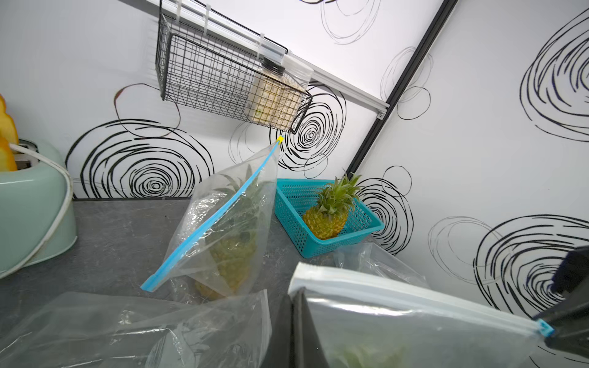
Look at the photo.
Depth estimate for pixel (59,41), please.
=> 336 millimeters
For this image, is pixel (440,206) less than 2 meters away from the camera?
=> yes
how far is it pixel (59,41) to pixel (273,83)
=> 353 millimeters
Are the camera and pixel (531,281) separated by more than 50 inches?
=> no
